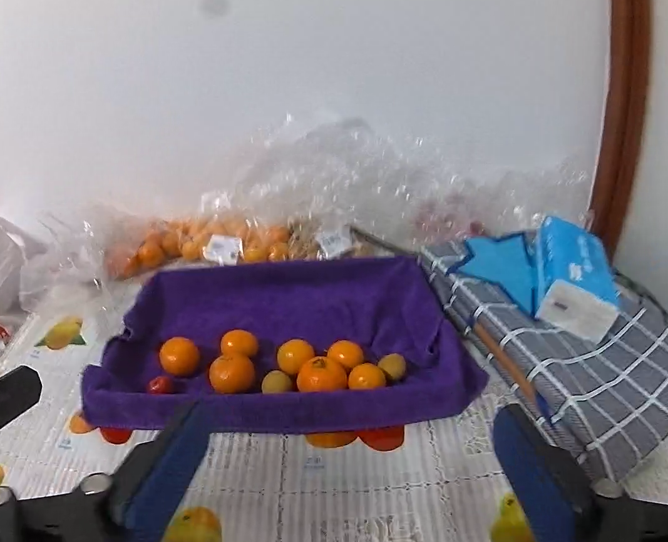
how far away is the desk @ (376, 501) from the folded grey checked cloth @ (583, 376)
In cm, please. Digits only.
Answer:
22
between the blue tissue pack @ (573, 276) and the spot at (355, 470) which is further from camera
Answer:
blue tissue pack @ (573, 276)
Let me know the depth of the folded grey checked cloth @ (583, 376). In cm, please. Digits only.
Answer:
29
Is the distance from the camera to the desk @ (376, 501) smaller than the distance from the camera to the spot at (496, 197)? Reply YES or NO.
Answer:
YES
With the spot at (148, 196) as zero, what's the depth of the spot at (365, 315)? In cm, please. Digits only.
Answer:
-18
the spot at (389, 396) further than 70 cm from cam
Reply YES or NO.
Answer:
NO
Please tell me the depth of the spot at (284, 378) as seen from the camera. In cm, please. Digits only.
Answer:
32
